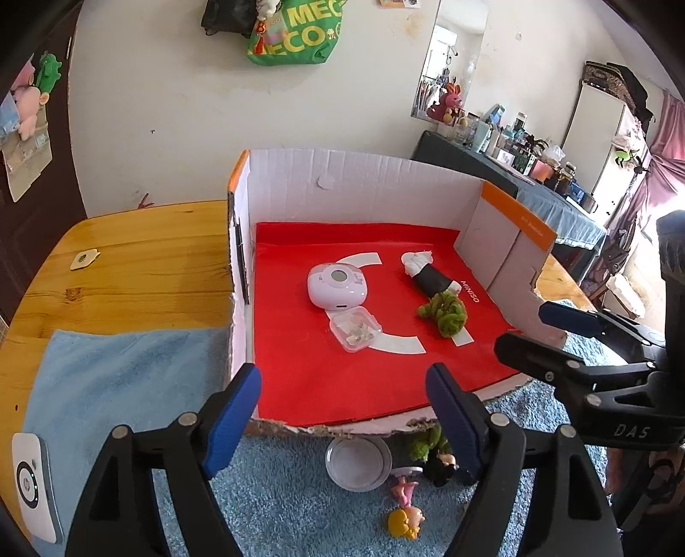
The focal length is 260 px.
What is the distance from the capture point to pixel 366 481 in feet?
0.437

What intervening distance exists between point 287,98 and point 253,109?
15.3 cm

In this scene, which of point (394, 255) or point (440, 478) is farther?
point (394, 255)

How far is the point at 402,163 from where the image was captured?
252mm

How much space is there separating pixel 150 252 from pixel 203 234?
0.239 ft

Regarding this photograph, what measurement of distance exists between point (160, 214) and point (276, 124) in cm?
91.4

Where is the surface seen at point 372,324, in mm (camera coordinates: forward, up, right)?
(211, -22, 24)

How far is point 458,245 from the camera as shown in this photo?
33.5 centimetres

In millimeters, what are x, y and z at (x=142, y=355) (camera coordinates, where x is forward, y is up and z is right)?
(160, -46, -159)

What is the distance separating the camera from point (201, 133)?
87.8cm

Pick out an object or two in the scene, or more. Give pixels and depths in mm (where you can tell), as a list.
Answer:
- off-white wall (171, 107): 728 mm
- mirror (453, 64)
- green bag (296, 34)

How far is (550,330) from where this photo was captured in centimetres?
19.8

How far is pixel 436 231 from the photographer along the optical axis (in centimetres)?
31.7

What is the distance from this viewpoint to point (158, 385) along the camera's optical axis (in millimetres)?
151

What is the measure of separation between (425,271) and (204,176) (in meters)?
1.208

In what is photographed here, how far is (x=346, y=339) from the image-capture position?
198mm

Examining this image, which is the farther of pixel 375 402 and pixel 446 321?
pixel 446 321

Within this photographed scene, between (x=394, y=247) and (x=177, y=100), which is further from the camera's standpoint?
(x=177, y=100)
